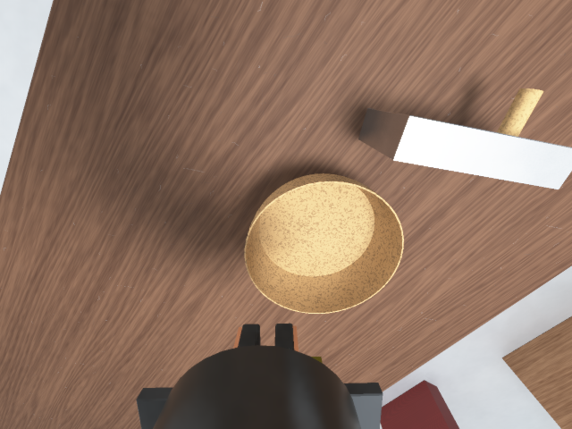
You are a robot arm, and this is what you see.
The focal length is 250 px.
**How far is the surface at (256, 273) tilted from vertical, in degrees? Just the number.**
5

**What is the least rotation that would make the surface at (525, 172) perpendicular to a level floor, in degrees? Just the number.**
90

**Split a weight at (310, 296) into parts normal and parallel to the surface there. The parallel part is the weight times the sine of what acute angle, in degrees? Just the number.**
81

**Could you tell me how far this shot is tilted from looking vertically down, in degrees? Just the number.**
26

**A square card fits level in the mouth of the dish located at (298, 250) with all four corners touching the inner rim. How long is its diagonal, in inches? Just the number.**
5

